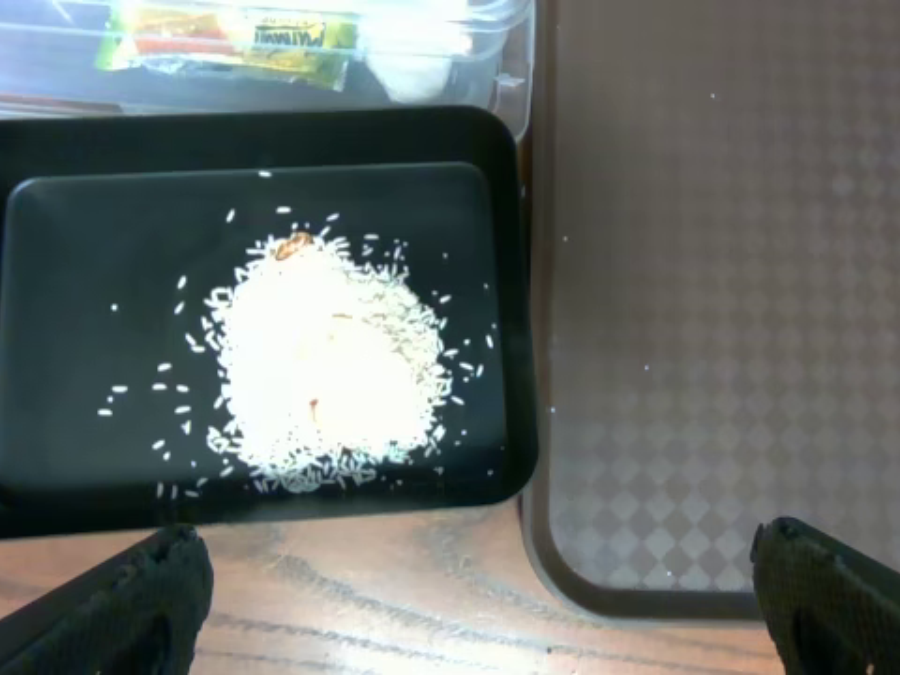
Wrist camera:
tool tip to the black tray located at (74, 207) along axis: 23.8cm
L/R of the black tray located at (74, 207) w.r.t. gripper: left
